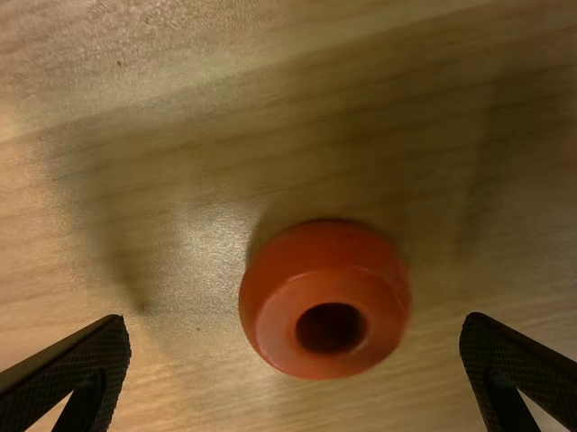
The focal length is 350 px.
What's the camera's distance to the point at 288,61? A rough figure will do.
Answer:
7 centimeters
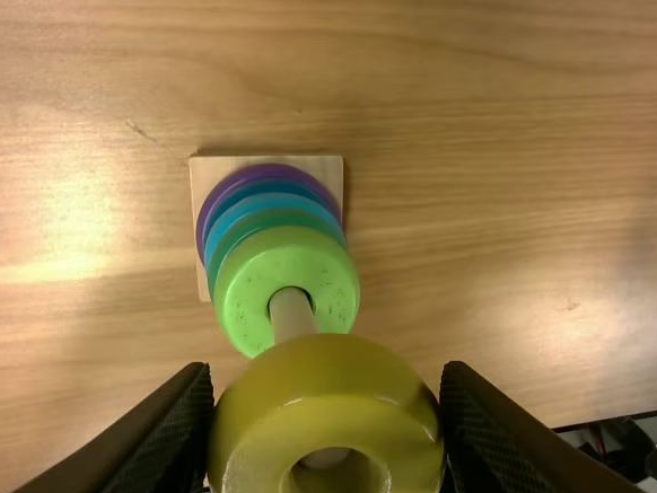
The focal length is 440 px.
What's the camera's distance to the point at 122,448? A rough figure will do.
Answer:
6 centimeters
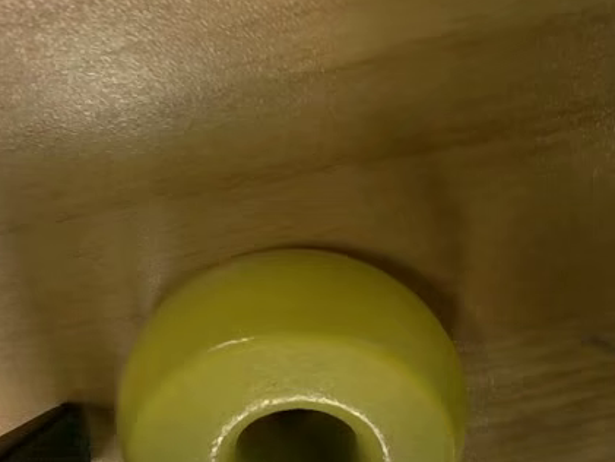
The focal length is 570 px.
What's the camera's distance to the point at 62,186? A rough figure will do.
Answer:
8 centimeters
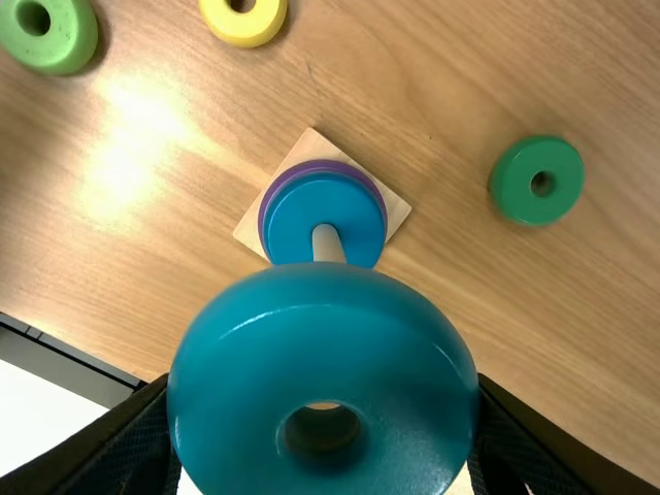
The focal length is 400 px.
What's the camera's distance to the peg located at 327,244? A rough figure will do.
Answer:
18 centimeters
